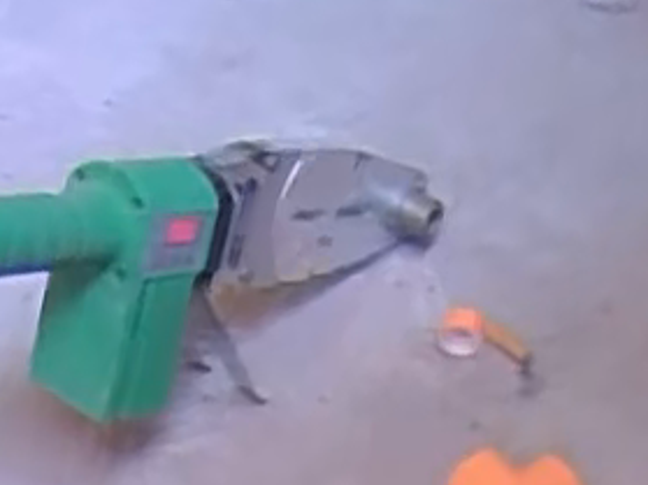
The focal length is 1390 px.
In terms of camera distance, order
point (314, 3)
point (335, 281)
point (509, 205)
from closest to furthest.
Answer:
1. point (335, 281)
2. point (509, 205)
3. point (314, 3)

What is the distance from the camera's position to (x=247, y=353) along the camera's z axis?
77.4cm

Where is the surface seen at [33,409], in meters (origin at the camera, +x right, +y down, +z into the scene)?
(-0.159, 0.091, 0.761)

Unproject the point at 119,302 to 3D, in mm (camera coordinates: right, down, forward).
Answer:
(-94, 28, 643)

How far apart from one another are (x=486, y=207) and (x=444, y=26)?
17.4cm

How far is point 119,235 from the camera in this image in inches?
24.41

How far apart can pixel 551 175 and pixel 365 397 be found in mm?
253

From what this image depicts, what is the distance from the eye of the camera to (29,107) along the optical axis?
38.99 inches

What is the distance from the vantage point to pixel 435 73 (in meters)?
0.967

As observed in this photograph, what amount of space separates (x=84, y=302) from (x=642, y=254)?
35.0cm

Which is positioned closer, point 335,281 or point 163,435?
point 163,435

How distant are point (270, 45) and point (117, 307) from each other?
1.379 ft

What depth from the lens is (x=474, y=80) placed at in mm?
955

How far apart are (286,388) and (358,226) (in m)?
0.113

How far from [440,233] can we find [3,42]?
0.418 m

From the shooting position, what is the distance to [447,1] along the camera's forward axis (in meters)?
1.032

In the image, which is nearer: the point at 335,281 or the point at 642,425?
the point at 642,425

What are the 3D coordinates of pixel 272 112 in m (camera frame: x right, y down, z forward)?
(-0.036, -0.091, 0.976)

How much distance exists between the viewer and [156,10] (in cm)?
110.3

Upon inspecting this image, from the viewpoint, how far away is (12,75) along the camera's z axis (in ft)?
3.367

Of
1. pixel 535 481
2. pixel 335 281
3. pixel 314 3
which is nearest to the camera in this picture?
pixel 535 481

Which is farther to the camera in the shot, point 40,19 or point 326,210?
point 40,19

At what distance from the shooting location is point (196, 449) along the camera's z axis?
0.735 meters
